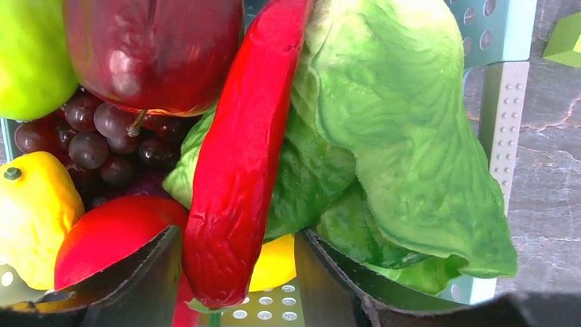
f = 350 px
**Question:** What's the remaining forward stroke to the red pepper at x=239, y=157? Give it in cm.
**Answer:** around 0.5 centimeters

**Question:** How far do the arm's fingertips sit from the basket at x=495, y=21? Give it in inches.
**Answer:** around 6.0 inches

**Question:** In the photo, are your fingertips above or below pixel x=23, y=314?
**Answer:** above

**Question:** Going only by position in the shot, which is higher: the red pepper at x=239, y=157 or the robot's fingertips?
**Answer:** the red pepper at x=239, y=157

